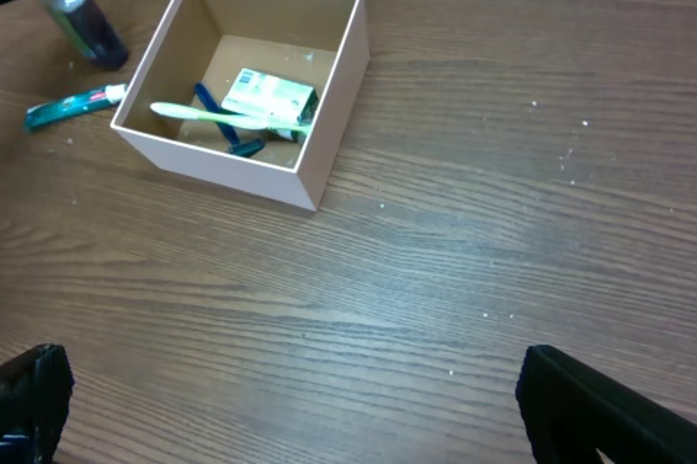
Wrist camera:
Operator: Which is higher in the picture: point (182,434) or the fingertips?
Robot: the fingertips
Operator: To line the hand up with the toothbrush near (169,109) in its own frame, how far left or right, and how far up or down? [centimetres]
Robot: left: 12.0, then down: 4.2
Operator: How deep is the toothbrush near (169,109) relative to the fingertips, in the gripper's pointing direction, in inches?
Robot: 15.5
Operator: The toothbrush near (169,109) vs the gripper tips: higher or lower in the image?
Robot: higher
